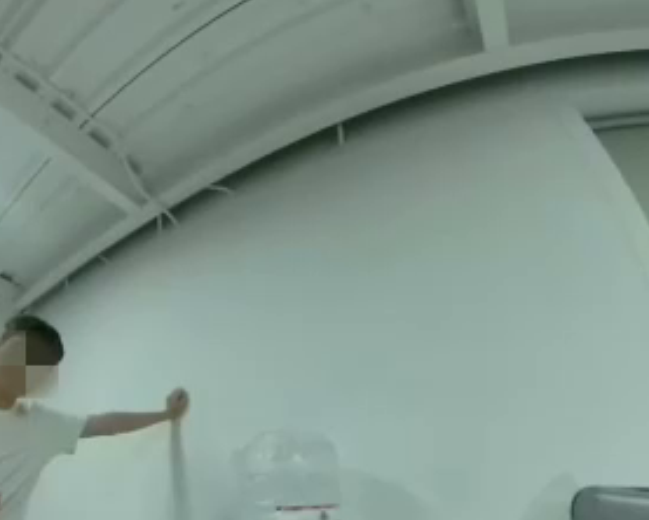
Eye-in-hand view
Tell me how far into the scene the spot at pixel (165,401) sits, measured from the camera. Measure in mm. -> 1338 millimeters
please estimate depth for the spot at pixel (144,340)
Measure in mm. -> 1627 millimeters
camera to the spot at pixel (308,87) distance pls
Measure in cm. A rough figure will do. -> 171 centimeters
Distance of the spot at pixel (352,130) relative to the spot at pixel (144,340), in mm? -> 1447 millimeters
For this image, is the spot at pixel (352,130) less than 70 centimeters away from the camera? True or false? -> False
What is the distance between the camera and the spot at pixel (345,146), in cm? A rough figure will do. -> 174 centimeters
